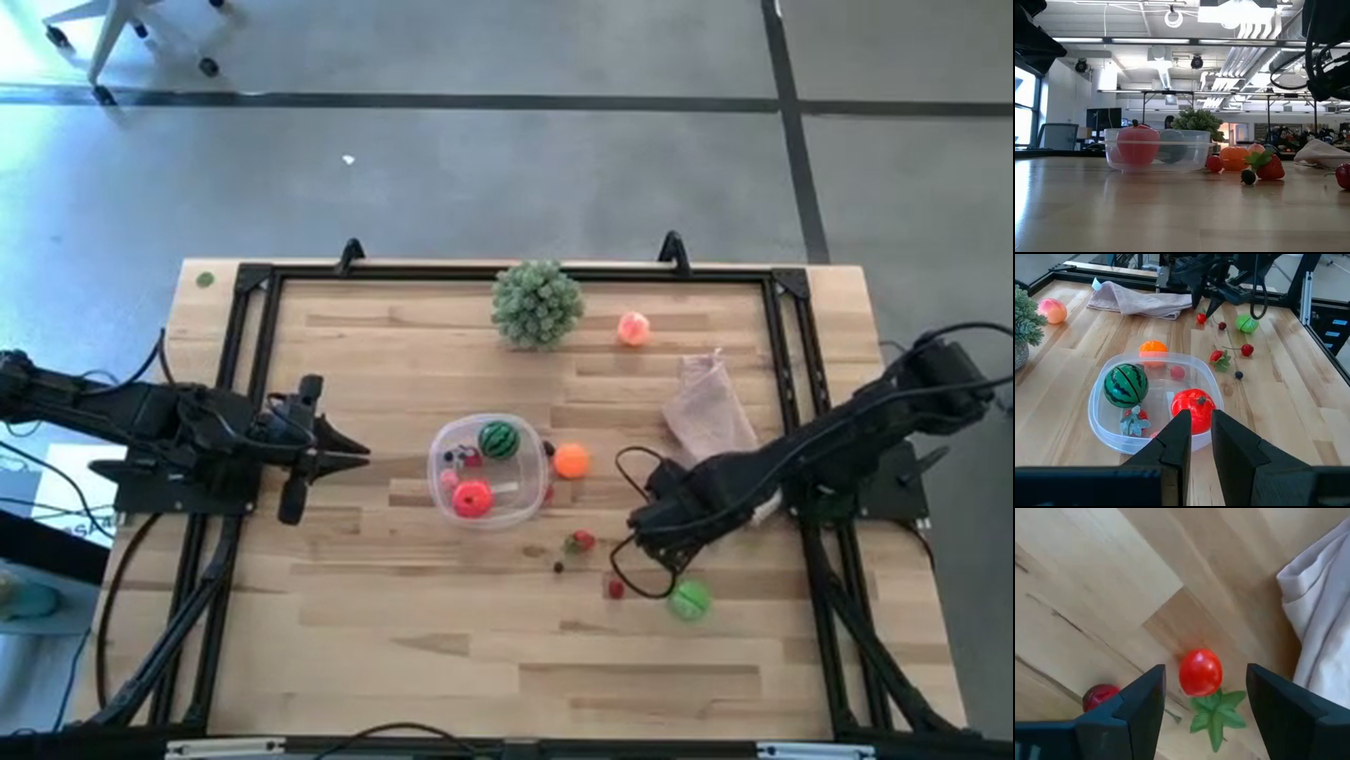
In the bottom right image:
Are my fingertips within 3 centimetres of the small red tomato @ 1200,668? Yes.
